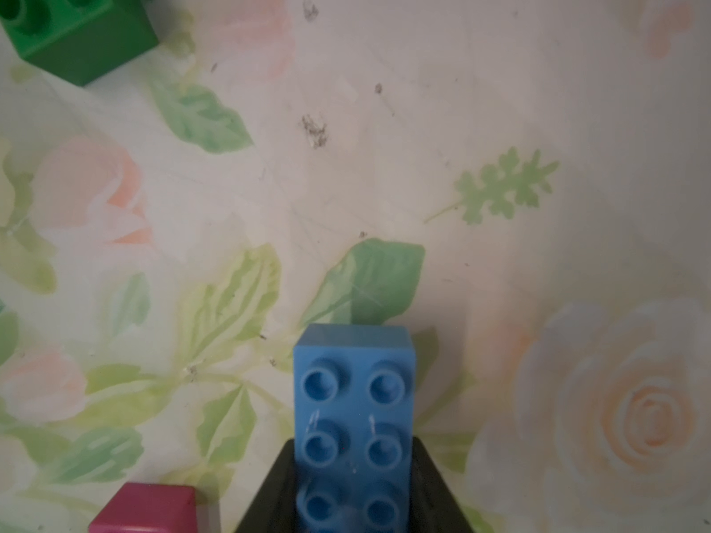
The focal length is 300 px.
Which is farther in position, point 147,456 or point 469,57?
point 147,456

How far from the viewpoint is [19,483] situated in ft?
0.45

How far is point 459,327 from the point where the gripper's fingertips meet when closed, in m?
0.06

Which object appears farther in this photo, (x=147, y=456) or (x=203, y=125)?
(x=147, y=456)

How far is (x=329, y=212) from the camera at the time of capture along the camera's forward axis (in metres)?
0.12

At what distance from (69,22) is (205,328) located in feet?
0.33

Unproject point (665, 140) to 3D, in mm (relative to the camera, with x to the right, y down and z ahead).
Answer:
(113, -43, 112)

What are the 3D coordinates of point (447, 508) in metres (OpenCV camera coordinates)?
(0.020, 0.049, 0.064)

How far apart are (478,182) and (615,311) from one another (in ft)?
0.25

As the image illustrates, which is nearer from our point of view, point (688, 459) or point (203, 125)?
point (203, 125)

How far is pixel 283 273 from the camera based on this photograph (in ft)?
0.39

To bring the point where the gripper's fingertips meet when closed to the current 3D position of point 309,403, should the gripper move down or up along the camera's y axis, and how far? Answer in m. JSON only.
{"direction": "up", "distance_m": 0.019}

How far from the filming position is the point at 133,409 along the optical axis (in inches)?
5.11

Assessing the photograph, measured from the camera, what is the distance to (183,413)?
130 mm

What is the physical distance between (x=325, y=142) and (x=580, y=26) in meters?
0.10

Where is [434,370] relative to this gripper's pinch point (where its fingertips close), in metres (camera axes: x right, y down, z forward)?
(0.034, -0.013, 0.033)

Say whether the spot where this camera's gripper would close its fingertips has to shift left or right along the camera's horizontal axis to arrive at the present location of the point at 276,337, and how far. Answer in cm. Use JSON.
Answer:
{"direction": "left", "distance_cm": 3.2}

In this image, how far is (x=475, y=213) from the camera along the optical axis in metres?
0.12

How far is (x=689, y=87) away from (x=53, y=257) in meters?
0.25

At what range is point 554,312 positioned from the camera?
0.12 meters

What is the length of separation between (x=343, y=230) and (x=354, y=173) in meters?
0.02

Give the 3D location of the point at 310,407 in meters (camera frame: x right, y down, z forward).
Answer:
(-0.012, 0.036, 0.081)

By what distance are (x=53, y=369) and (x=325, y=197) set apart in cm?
13.8

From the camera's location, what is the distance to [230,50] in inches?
4.24

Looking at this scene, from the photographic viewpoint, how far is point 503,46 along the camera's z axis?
0.353 feet
